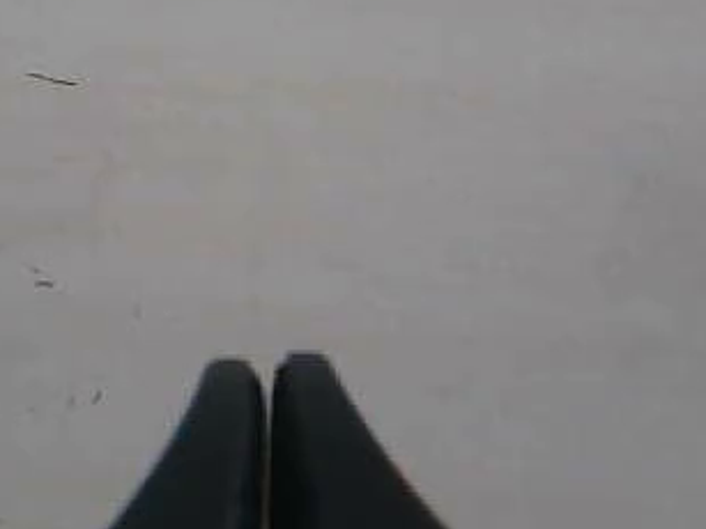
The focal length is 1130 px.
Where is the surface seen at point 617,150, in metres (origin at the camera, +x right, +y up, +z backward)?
(0.103, 0.045, -0.451)

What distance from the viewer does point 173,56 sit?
1.586 feet

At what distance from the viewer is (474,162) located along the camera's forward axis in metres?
0.440

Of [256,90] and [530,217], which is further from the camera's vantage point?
[256,90]

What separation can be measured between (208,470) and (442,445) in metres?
0.250

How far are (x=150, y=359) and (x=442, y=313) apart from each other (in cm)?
9.6

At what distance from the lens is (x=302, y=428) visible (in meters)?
0.102

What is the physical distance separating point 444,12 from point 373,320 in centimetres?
20.8

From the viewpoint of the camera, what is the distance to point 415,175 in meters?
0.430

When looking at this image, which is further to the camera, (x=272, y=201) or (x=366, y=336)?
(x=272, y=201)

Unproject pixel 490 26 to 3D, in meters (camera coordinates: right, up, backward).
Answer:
(0.064, 0.109, -0.519)

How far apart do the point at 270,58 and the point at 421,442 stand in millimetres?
213

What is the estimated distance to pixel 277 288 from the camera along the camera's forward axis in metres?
0.380

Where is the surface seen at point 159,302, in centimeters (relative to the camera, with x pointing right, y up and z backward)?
(-6.4, -1.3, -37.3)

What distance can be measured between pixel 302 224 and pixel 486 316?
0.243 feet

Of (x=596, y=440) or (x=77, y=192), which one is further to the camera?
(x=77, y=192)

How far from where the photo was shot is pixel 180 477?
3.63 inches

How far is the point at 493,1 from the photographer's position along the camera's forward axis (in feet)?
1.765

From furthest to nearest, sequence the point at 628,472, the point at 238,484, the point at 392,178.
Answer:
the point at 392,178, the point at 628,472, the point at 238,484

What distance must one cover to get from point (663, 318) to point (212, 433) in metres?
0.304

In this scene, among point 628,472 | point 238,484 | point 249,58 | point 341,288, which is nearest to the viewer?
point 238,484

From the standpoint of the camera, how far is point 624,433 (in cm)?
34.6

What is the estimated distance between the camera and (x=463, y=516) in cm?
32.1
